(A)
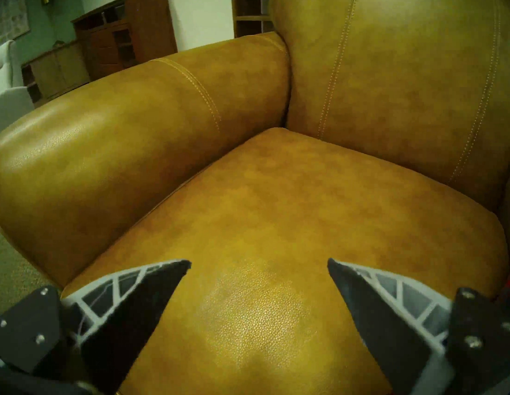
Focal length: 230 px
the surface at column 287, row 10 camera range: 496 millimetres
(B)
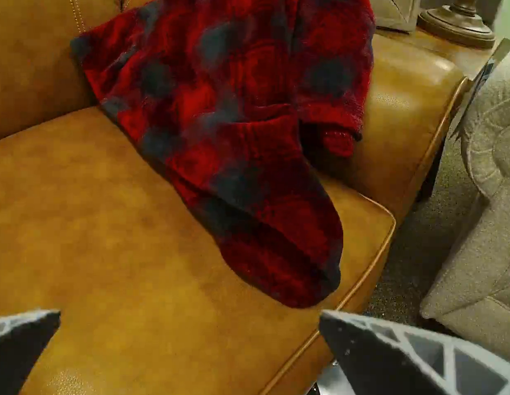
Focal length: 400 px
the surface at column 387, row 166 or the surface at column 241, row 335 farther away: The surface at column 387, row 166
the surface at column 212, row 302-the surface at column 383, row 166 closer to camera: The surface at column 212, row 302
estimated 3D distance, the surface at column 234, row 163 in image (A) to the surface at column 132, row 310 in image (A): 332 millimetres
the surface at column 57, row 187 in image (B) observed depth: 459 millimetres
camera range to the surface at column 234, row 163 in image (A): 388 millimetres
